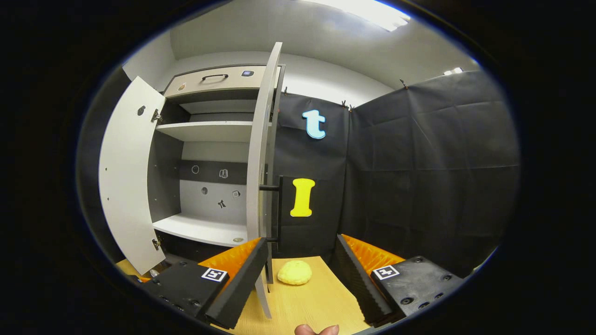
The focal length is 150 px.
The camera sees pixel (219, 147) at a depth of sixty-nine centimetres.
The camera sees pixel (267, 132) at a depth of forty-two centimetres.
The camera sees pixel (366, 154) at a depth of one hundred one centimetres.
The camera sees pixel (320, 175) at a depth of one hundred thirteen centimetres.
The camera sees pixel (348, 193) at a depth of one hundred thirteen centimetres.
